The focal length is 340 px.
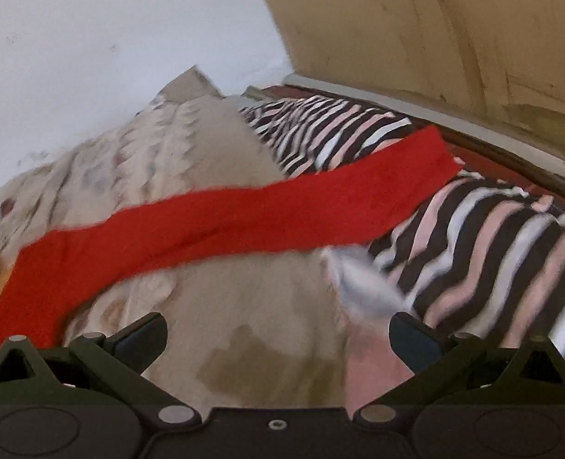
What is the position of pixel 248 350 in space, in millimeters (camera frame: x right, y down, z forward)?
(-22, 78, 212)

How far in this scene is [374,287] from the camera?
0.25 metres

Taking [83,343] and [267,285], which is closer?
[83,343]

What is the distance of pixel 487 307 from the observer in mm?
194

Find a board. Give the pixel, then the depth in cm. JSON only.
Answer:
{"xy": [481, 7], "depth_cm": 35.0}

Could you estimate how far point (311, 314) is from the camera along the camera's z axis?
232mm

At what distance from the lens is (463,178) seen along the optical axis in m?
0.28

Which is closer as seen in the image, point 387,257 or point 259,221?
point 387,257

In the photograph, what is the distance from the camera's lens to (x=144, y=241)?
34.1cm

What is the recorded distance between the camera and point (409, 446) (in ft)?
0.15

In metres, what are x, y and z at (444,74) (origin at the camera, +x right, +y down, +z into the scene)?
(0.289, -0.277, 0.522)

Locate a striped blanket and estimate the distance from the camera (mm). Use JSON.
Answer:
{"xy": [504, 246], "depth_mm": 204}

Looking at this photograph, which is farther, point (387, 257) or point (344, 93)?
point (344, 93)

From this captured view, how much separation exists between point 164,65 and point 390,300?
1231mm

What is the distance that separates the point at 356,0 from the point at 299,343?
73.6cm

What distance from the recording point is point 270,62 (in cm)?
123.3

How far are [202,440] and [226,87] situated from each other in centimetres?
133.8

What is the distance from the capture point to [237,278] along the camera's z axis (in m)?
0.27

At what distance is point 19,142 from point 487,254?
1.52 metres
